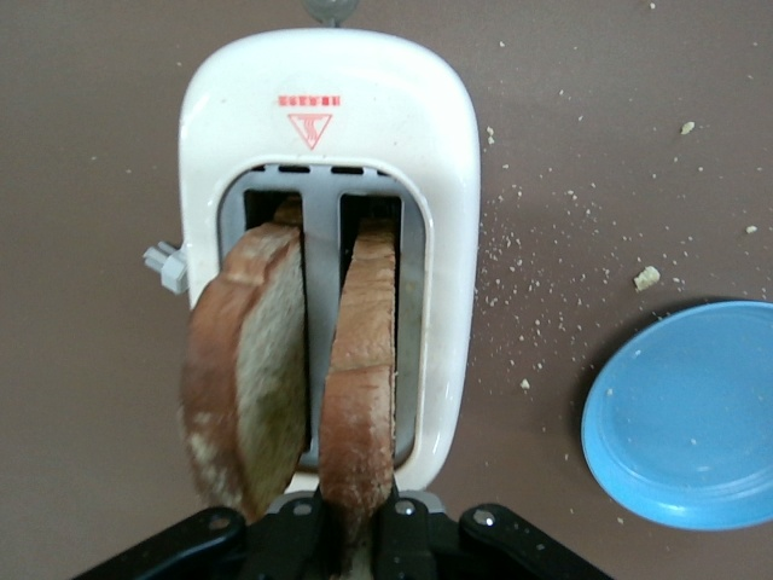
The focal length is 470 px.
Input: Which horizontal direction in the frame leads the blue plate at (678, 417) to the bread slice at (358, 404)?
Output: left
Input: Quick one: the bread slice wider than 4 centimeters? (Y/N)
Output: N
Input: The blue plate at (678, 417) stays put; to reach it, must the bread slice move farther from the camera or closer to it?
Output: farther
